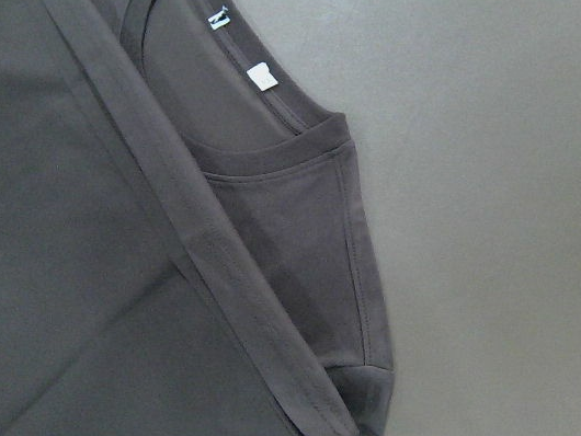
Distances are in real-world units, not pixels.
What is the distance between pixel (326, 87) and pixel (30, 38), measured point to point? It's about 22.2 centimetres.
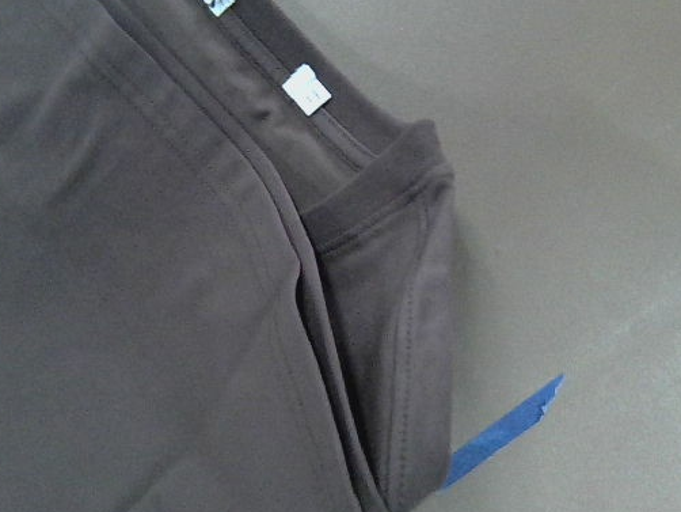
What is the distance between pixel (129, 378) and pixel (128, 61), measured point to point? It's about 13.8 centimetres.
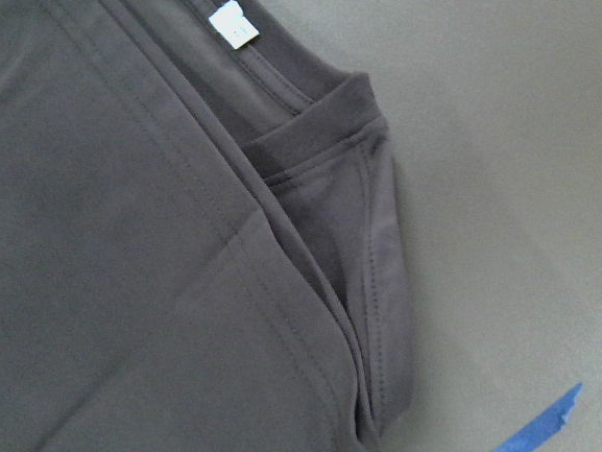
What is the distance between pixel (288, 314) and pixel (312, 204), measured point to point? It's about 4.7 centimetres.
